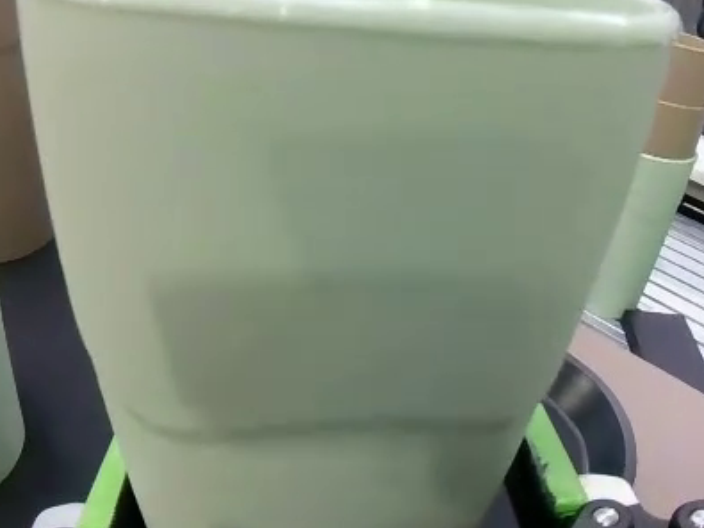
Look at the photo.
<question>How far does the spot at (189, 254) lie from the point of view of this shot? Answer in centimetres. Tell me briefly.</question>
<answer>Close to 6.0 cm.</answer>
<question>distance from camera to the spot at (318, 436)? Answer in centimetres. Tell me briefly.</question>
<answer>Around 7.3 cm.</answer>
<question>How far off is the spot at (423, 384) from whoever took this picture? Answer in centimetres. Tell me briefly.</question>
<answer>Approximately 7.0 cm.</answer>
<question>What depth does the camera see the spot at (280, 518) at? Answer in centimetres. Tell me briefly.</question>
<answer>8.3 cm, roughly.</answer>
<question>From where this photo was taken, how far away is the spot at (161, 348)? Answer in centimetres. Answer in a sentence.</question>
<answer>The depth is 6.8 cm.</answer>
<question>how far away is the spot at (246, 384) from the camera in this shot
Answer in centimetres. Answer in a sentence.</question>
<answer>It's about 6.8 cm away.</answer>
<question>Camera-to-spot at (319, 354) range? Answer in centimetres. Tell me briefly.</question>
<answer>Looks like 6.6 cm.</answer>
